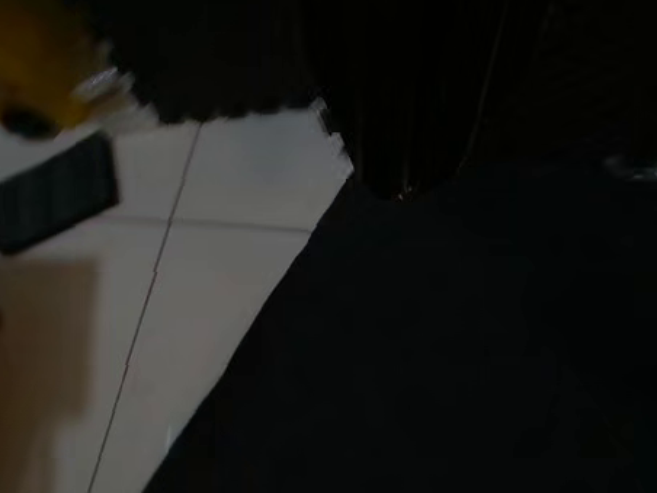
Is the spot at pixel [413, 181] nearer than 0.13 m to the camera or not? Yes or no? Yes
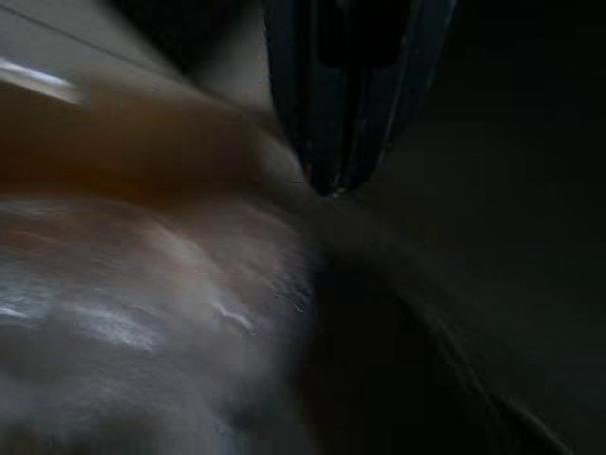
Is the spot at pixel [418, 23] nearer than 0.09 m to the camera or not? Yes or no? Yes
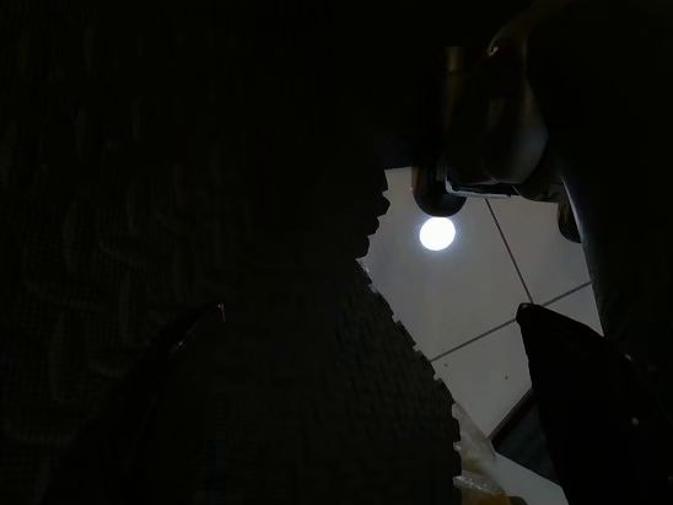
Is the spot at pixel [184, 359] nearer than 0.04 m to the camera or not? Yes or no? No
